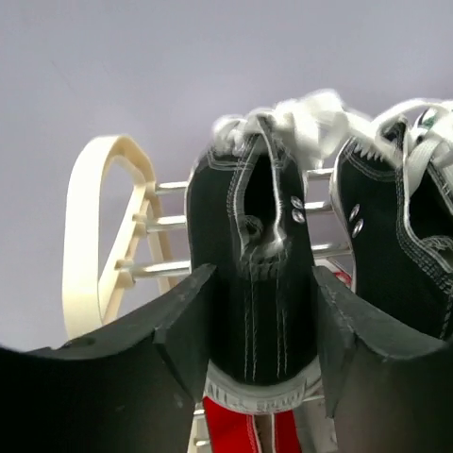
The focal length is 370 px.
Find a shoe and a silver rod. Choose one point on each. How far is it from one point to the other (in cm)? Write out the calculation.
Shoe: pixel (247, 188), depth ≈ 15.6 cm
Silver rod: pixel (163, 191), depth ≈ 32.1 cm
Offset across the image ≈ 8.9 cm
Depth offset = 32.1 - 15.6 = 16.5 cm
Straight-line distance = √(offset across the image² + depth offset²) = √(8.9² + 16.5²) = 18.7 cm
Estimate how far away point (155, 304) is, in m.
0.100
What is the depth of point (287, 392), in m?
0.135
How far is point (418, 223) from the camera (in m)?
0.176
